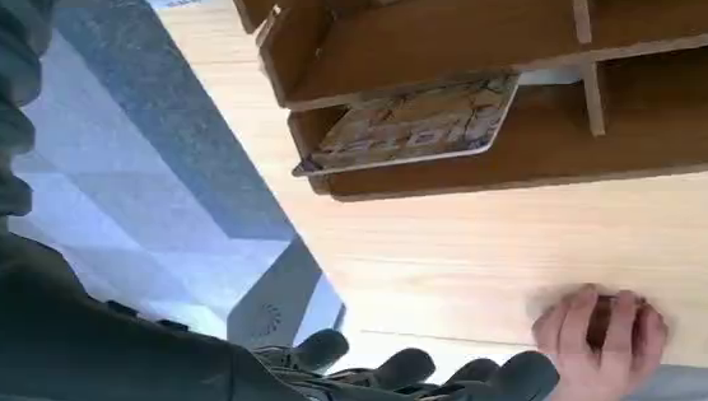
How far does the patterned card at [411, 122] lie from the point of view of this shot? Answer: 0.155 m.
Is point [164, 52] out past 2.9 m from the camera? Answer: No.
Would point [273, 297] be farther from the viewpoint than point [538, 88]? Answer: Yes.
1 m: is point [205, 208] farther than that from the camera? Answer: Yes.
